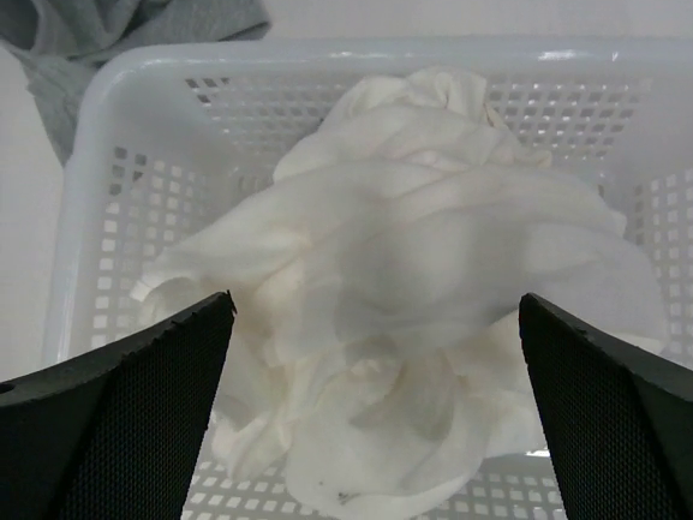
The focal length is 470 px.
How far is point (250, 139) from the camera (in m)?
0.286
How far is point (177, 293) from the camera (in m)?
0.233
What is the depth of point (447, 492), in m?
0.211
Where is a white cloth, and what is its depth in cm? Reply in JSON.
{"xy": [377, 273], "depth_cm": 18.9}
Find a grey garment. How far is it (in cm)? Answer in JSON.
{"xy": [81, 4], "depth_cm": 29.3}
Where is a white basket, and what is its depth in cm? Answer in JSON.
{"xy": [185, 129], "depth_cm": 27.0}
